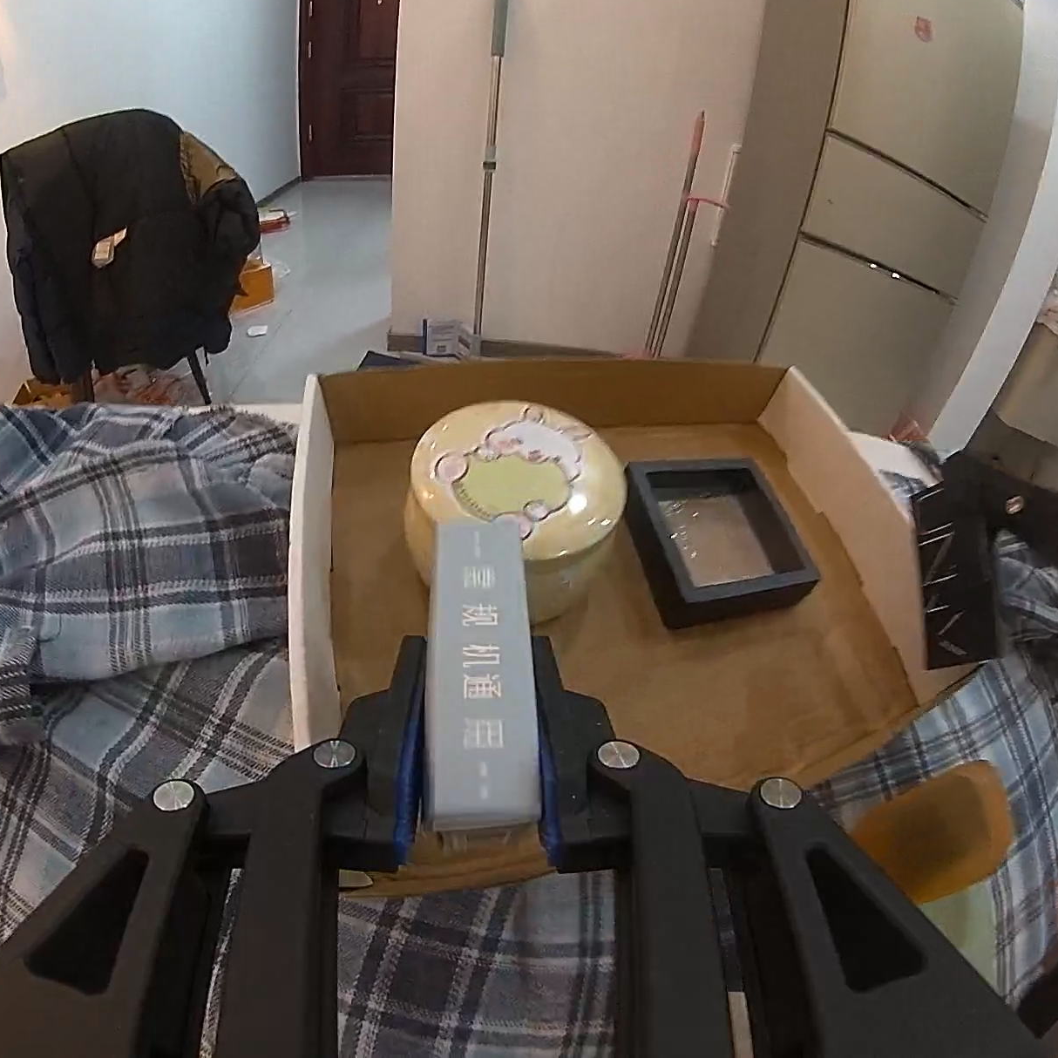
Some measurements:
Query: Tell me the width of the grey box at (482, 667) in the real world.
Result: about 1.8 cm
Query: The round tin at (521, 492) vs the grey box at (482, 667), which is nearer the lens?
Result: the grey box
Query: Judging from the image, how far is the grey box at (482, 667) from the round tin at (521, 492)?
Result: about 7.8 cm
